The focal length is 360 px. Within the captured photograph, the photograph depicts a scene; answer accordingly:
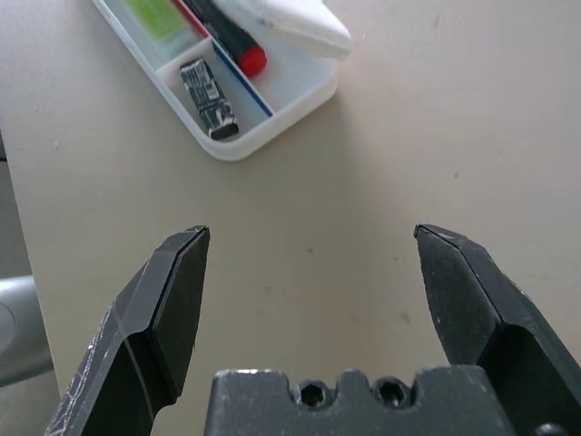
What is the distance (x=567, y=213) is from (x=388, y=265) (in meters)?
0.10

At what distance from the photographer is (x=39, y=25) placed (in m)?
0.22

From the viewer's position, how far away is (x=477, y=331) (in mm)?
84

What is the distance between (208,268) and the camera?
179mm

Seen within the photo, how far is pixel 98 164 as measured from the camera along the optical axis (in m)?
0.20

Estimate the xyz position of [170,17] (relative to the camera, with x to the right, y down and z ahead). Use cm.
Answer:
(-6.7, -11.6, 20.7)

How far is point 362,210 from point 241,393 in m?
0.14

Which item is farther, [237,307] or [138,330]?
[237,307]

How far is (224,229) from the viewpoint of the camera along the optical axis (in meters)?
0.18

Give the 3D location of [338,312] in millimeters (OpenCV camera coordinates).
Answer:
(25, 45, 171)

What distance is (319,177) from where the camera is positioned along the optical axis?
7.56 inches

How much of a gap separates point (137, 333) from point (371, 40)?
208 mm

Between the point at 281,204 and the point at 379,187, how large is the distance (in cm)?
5.2

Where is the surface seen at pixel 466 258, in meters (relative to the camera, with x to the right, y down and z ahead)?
(0.048, 0.011, 0.094)

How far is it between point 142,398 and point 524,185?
196mm

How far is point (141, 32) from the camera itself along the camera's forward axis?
20.8 cm

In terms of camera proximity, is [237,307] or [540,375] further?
[237,307]

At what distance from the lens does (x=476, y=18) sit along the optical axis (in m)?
0.21

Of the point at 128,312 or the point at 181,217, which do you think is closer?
the point at 128,312

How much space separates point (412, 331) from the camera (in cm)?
16.7

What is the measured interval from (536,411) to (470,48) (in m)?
0.20

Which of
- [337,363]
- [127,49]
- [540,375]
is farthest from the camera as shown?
[127,49]

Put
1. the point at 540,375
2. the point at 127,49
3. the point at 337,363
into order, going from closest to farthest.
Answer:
the point at 540,375 → the point at 337,363 → the point at 127,49
